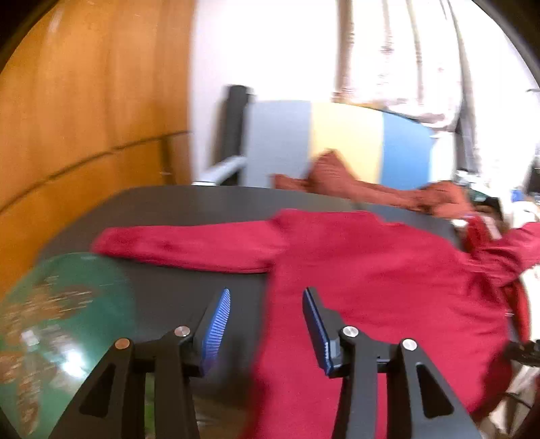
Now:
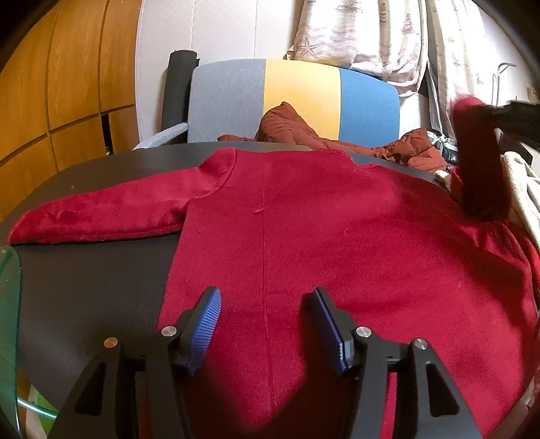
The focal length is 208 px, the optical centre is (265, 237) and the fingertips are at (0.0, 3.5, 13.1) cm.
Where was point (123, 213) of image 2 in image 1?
[216, 253]
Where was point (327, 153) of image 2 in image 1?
[364, 213]
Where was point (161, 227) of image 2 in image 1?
[248, 269]
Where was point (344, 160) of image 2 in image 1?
[375, 220]
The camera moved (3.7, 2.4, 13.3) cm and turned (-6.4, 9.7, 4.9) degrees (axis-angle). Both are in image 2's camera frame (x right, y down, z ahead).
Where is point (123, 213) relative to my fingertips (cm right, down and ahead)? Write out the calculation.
In image 1: (216, 253)
Lens distortion: too large to triangulate
Depth ≈ 18.8 cm
Right of the camera ≈ -15.5 cm
Down from the camera ≈ -2.6 cm
Offset = (right, down, depth) − fingertips = (-15.5, -2.6, 18.8) − (0.0, 3.5, 13.1) = (-15.5, -6.1, 5.7) cm
Is that point where the fingertips would close? no
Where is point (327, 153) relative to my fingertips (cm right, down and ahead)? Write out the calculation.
In image 1: (364, 213)
Lens distortion: too large to triangulate
Depth ≈ 30.3 cm
Right of the camera ≈ 9.9 cm
Down from the camera ≈ -13.4 cm
Offset = (right, down, depth) − fingertips = (9.9, -13.4, 30.3) − (0.0, 3.5, 13.1) = (9.9, -16.9, 17.2) cm
Is that point where the fingertips would close? no
